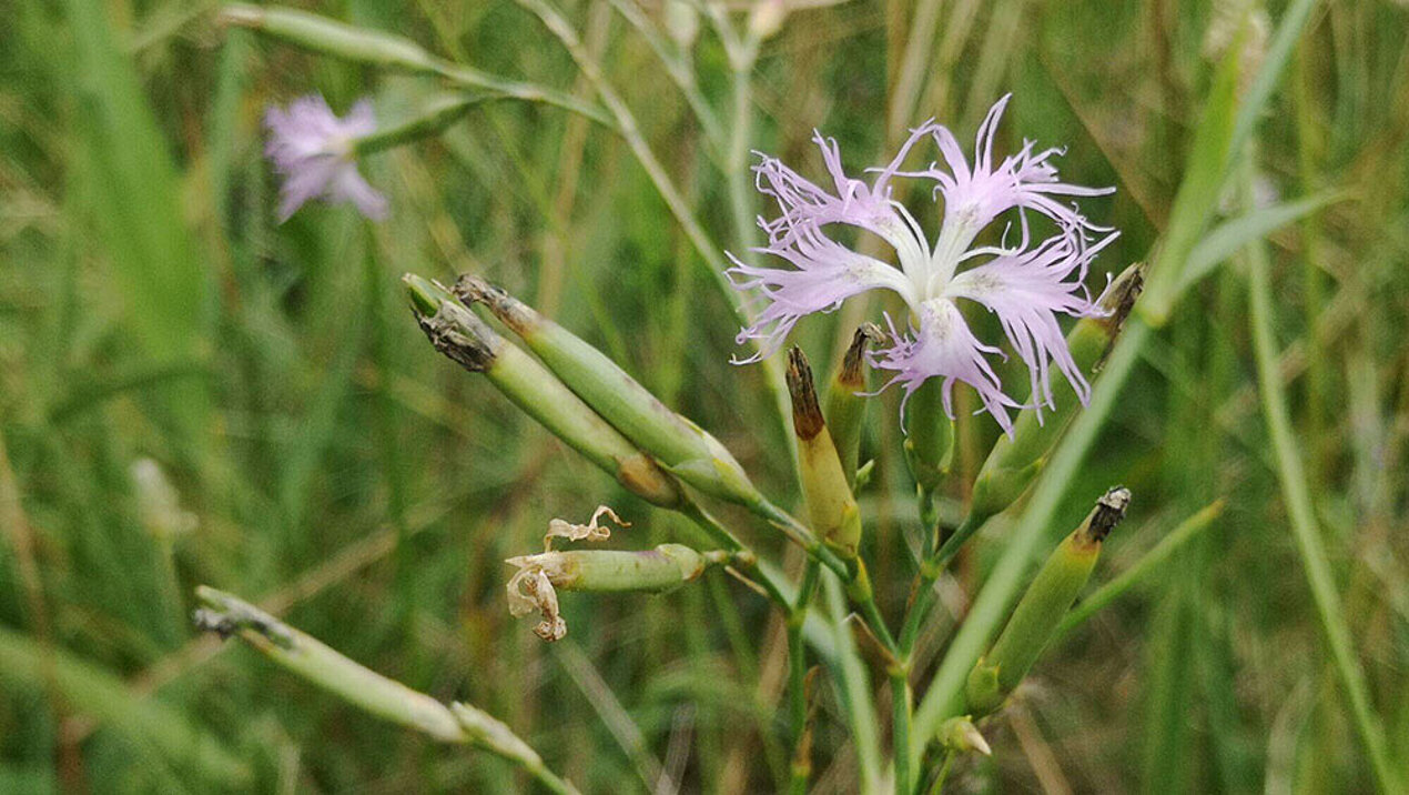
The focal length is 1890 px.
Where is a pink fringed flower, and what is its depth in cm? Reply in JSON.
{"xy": [934, 265], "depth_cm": 17.5}
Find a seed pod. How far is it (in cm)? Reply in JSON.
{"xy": [619, 396], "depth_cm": 17.4}
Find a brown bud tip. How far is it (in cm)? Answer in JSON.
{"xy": [803, 396], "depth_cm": 16.7}
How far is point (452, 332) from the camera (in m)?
0.16
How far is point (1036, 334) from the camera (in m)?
0.17
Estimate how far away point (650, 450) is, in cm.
17.6
